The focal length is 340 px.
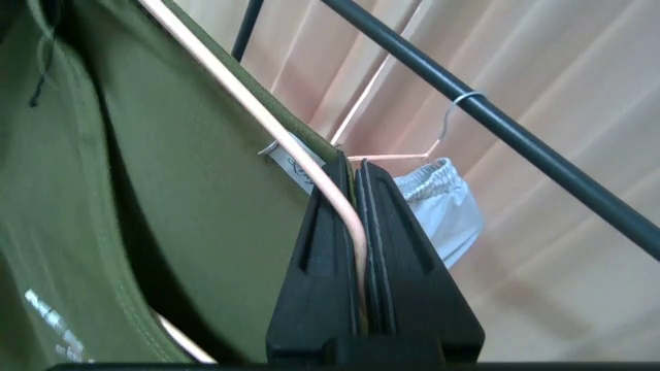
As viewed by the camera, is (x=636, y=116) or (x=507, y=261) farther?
(x=507, y=261)

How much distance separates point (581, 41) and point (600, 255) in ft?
1.083

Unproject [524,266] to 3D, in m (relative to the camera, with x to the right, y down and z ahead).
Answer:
(0.358, 0.148, 0.603)

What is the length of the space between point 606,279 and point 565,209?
0.134 m

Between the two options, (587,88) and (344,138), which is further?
(344,138)

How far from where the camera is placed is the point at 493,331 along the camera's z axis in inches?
27.04

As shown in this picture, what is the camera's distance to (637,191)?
0.478 m

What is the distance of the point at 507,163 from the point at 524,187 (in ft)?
0.157

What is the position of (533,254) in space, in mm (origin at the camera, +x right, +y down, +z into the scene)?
(364, 122, 586)

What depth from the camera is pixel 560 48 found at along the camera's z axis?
465mm

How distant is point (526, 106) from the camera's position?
0.509m

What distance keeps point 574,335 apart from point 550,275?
122 millimetres

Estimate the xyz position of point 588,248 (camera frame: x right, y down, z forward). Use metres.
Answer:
(0.425, 0.105, 0.540)

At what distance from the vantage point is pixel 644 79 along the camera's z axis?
1.423 feet

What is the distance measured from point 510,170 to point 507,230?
0.113 meters

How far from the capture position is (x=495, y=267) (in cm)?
63.2

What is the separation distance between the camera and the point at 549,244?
0.569m

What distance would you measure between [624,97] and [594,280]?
29.7 centimetres

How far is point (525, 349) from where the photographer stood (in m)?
0.658

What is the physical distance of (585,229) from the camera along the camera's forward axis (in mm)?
532

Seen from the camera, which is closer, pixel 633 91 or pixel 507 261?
pixel 633 91
